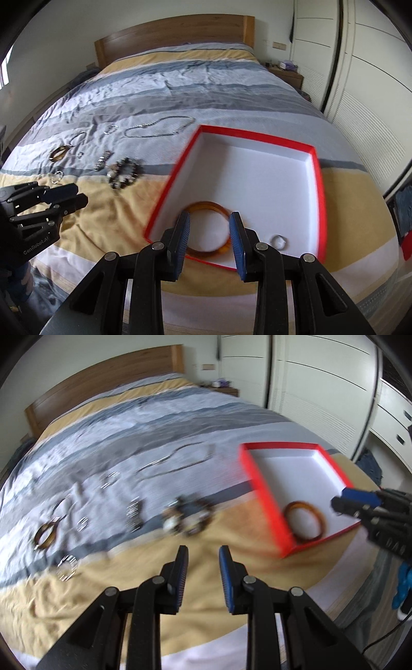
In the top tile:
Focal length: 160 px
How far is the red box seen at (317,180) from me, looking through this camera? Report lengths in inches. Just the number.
7.6
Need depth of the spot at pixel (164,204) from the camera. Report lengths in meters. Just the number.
0.196
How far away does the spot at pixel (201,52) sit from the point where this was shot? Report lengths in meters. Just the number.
1.063
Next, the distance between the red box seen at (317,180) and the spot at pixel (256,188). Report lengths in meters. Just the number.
0.095
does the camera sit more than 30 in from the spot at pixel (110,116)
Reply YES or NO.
NO
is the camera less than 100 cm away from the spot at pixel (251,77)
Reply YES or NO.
YES
